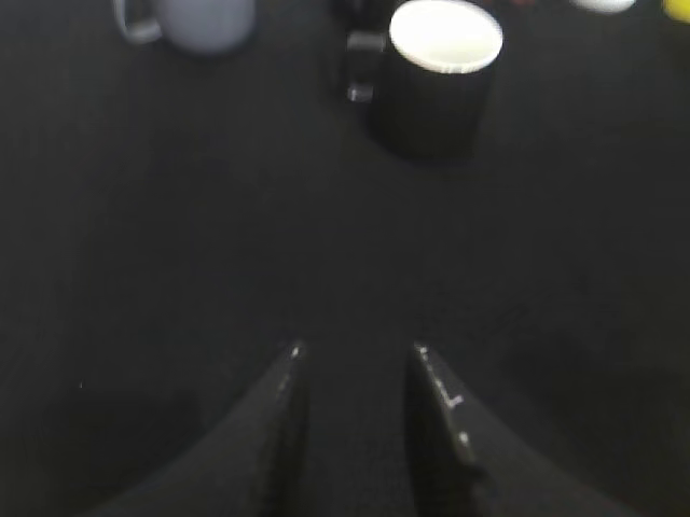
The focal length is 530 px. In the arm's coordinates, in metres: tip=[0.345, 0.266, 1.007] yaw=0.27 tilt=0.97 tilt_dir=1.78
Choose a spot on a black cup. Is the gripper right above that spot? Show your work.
Black cup: at (425, 88)
Where the gripper would land: (315, 504)
Offset right in the picture ≈ 0.063 m
Offset up in the picture ≈ 0.252 m
Picture right, in the arm's axes = (cos(yaw), sin(yaw)) = (cos(0.27), sin(0.27)) = (0.964, 0.267)
Picture up, in the arm's axes = (-sin(yaw), cos(yaw)) = (-0.267, 0.964)
Move = offset right × picture right + offset up × picture up = 0.063 × (0.964, 0.267) + 0.252 × (-0.267, 0.964) = (-0.007, 0.260) m
New position = tip + move = (0.345, 0.266) + (-0.007, 0.260) = (0.338, 0.526) m
Length of the move = √((-0.007)² + 0.260²) = 0.260 m
Lined up (within 0.02 m)? 0.260 ≥ 0.02, so no
